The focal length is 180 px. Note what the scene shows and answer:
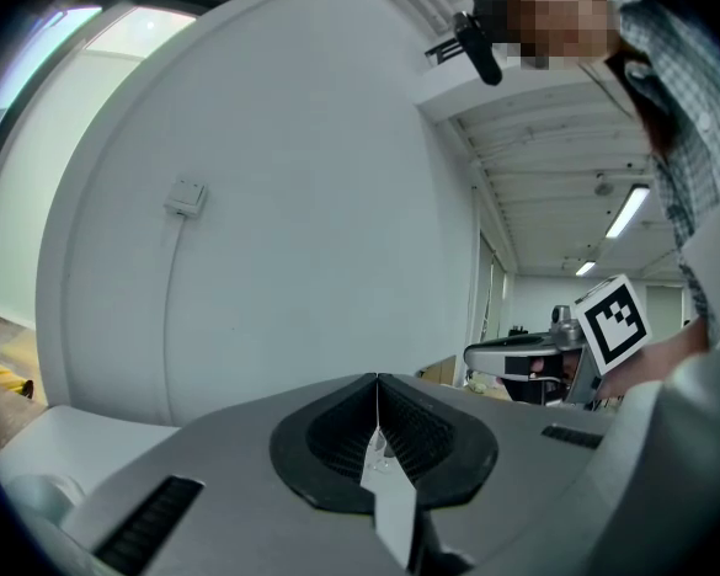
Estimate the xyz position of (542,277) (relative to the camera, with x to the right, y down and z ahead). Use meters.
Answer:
(4.601, -0.256, 3.487)

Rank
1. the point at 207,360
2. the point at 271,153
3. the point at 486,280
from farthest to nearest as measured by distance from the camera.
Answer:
the point at 486,280 > the point at 271,153 > the point at 207,360

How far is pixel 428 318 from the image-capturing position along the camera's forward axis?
1027 millimetres

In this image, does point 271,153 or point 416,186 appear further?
point 416,186

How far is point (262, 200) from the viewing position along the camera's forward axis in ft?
1.470

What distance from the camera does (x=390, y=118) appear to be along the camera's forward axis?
745 mm

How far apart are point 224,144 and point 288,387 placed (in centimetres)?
70.7

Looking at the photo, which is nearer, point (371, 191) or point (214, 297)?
point (214, 297)

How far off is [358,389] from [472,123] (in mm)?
1972

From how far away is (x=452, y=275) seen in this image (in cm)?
122.8

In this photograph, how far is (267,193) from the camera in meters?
0.454

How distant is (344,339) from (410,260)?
0.498 m

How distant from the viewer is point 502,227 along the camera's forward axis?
2.228 metres

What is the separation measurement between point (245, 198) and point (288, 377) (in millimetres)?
516

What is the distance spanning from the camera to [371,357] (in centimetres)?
73.3

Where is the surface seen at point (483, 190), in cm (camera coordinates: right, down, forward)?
(129.7, -104.9, 159.7)

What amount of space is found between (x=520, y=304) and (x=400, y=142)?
4.970 meters

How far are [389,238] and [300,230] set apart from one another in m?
0.393

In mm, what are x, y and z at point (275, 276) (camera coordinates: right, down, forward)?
(-233, -32, 488)

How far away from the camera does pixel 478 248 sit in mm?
1572

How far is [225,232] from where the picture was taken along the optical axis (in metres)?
0.399

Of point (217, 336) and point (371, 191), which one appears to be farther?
point (371, 191)

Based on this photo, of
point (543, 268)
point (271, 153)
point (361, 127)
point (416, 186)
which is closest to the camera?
point (271, 153)
